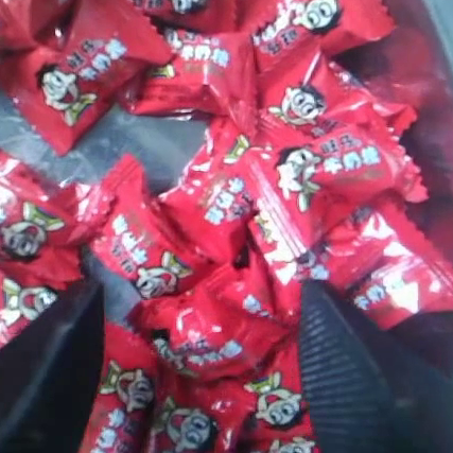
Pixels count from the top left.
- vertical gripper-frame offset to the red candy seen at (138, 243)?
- 0.9 centimetres up
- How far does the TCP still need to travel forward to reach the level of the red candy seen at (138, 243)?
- about 1.7 centimetres
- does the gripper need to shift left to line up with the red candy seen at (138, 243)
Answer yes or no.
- yes
